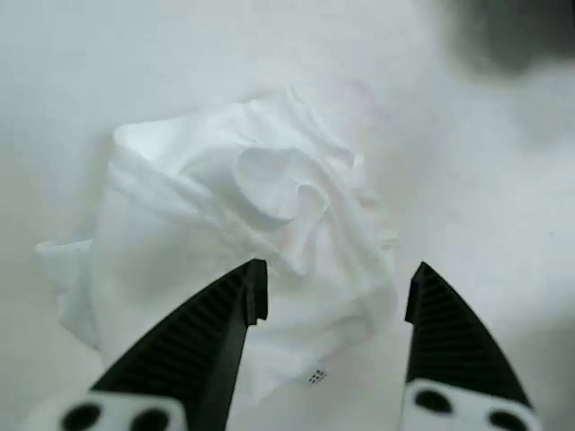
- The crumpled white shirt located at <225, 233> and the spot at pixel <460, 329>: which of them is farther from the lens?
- The crumpled white shirt located at <225, 233>.
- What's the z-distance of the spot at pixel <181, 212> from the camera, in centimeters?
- 22.9 cm.
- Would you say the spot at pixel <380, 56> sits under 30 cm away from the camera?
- Yep.
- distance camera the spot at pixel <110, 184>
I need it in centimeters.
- 22.7 cm.
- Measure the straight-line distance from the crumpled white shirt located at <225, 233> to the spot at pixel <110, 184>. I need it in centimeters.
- 7.0 cm.
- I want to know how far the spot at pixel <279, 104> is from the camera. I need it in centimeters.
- 21.3 cm.
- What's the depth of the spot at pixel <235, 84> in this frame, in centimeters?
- 21.2 cm.
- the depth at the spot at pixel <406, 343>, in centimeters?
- 24.1 cm.
